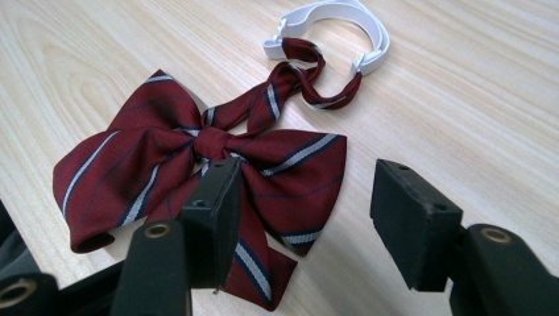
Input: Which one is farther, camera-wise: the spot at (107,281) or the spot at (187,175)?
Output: the spot at (187,175)
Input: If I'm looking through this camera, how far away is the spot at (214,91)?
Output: ~16.8 cm
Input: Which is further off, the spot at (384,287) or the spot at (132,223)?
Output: the spot at (132,223)
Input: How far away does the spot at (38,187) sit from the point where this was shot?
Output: ~15.7 cm
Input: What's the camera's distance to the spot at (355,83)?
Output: ~14.8 cm
